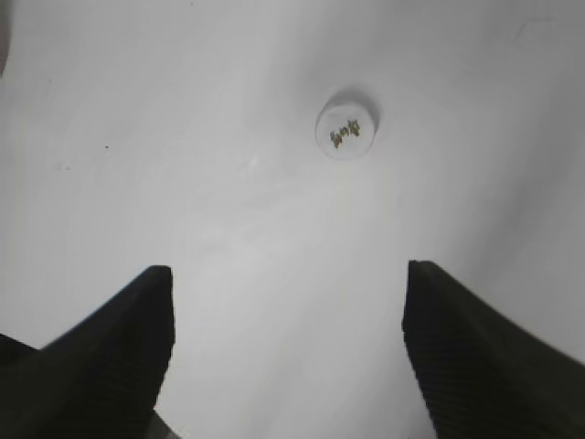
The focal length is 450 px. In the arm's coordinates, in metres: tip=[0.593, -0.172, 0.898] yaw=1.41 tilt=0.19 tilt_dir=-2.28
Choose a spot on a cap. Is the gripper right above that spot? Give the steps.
Cap: at (345, 133)
Spot straight below the gripper: (323, 175)
Error right in the image ≈ 0.012 m
Error up in the image ≈ 0.025 m
Image right, in the arm's axes = (cos(yaw), sin(yaw)) = (cos(1.41), sin(1.41)) = (0.160, 0.987)
Image up, in the arm's axes = (-sin(yaw), cos(yaw)) = (-0.987, 0.160)
Move = error right * image right + error up * image up = 0.012 * (0.160, 0.987) + 0.025 * (-0.987, 0.160) = (-0.023, 0.016) m
New position = tip + move = (0.593, -0.172) + (-0.023, 0.016) = (0.570, -0.156) m
Distance to move = sqrt((-0.023)^2 + 0.016^2) = 0.028 m
Lined up (within 0.02 m)? 0.028 >= 0.02, so no
